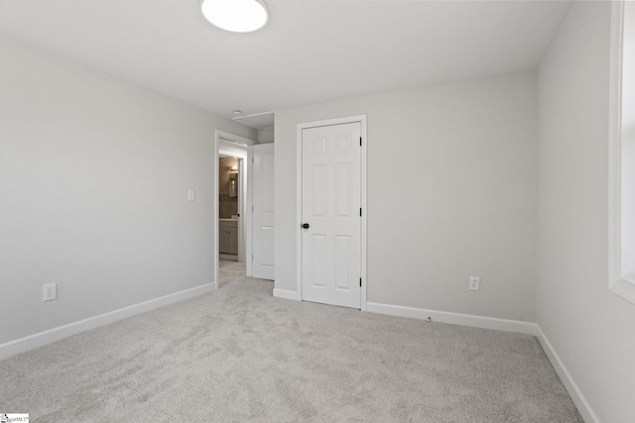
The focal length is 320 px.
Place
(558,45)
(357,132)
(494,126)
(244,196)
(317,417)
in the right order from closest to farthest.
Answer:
1. (317,417)
2. (558,45)
3. (494,126)
4. (357,132)
5. (244,196)

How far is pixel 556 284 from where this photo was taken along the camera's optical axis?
2.22 metres

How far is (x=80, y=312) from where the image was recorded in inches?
110

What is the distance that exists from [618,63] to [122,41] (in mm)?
2951

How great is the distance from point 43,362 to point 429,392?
261 centimetres

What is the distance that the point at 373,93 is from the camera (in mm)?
3385

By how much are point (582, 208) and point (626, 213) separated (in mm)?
437

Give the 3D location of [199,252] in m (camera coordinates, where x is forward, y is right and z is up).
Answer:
(4.01, -1.48, -0.51)

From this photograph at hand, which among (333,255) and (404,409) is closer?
(404,409)

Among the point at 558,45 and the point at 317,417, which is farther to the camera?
the point at 558,45

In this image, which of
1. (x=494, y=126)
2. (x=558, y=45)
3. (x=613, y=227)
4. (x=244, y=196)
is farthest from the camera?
(x=244, y=196)

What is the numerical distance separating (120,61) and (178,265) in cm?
217

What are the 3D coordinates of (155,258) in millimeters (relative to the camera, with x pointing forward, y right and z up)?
(3461, -1761, -506)

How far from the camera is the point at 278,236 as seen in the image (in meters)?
4.00

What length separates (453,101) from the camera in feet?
10.0

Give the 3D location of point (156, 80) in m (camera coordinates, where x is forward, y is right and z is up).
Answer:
(3.07, -1.56, 1.26)

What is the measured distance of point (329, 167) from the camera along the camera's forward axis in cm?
363

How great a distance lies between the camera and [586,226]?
1685 mm

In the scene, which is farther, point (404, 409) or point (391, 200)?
point (391, 200)

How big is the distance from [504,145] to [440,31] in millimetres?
1240

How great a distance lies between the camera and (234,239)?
6547mm

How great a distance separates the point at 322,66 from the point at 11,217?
2665mm

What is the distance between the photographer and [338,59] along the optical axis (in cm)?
262
